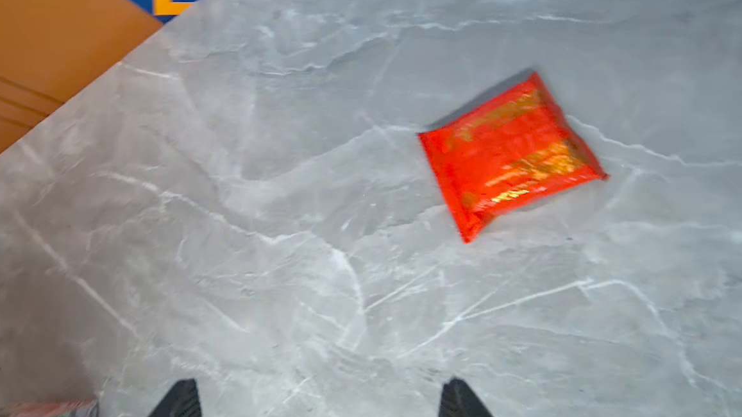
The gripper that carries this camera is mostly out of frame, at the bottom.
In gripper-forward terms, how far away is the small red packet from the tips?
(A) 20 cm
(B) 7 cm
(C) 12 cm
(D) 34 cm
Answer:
A
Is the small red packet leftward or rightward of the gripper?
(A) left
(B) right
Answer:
B
